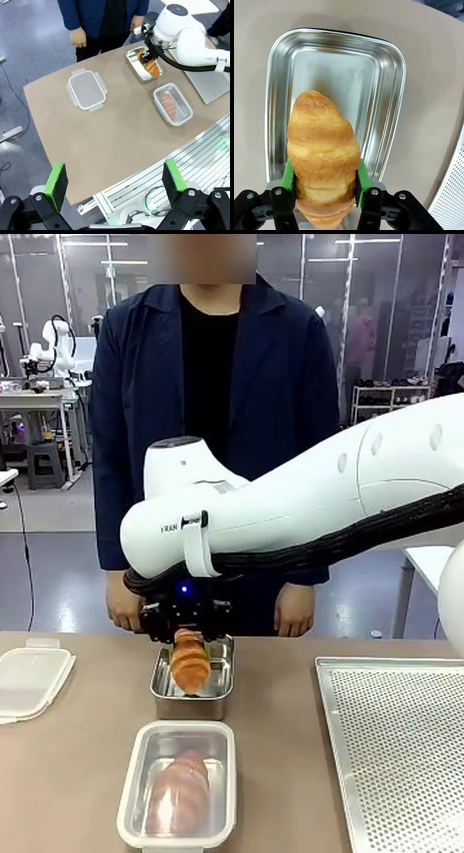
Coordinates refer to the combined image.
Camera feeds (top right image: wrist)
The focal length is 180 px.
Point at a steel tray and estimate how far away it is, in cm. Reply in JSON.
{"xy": [337, 75], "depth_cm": 20.6}
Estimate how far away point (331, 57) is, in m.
0.20
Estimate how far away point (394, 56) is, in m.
0.16
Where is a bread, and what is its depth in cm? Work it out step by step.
Location: (323, 150)
Edge pixels: (290, 160), (359, 160)
Size in the image = 359 - 290 = 69 px
Actual size ≈ 4.6 cm
Depth = focal length · actual size / size in the image = 180 · 4.6 / 69 = 12.0 cm
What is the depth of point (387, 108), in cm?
18.4
